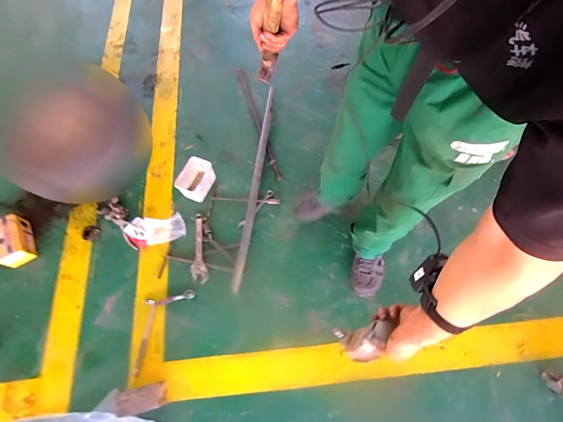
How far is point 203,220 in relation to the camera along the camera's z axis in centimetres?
123.2

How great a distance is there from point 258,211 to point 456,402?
90.1 centimetres

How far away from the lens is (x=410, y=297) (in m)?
1.045

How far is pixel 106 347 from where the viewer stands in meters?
1.078

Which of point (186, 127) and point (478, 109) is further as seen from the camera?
point (186, 127)

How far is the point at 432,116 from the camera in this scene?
20.28 inches

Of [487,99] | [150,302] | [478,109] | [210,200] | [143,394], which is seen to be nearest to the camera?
[487,99]

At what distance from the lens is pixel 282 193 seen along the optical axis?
50.42 inches

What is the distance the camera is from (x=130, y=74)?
1.643 meters

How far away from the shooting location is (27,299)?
3.732ft

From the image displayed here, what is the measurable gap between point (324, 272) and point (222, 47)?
1.359 m

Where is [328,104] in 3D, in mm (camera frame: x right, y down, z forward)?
(234, -528, 1521)

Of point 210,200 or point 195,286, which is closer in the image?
point 195,286

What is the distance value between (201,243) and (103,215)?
1.486 ft

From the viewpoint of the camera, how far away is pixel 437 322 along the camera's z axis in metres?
0.418

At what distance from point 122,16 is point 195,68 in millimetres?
688

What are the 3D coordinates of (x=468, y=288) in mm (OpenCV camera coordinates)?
(214, 89, 351)

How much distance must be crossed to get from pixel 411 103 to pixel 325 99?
1.057m

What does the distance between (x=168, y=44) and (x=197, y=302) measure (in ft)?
4.720

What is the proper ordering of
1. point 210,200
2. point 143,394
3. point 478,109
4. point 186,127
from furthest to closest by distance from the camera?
point 186,127
point 210,200
point 143,394
point 478,109

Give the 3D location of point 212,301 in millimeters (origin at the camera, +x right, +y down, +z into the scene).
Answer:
(-244, 321, 1091)

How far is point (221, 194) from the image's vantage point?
1.310 m

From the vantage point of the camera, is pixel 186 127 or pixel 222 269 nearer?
pixel 222 269
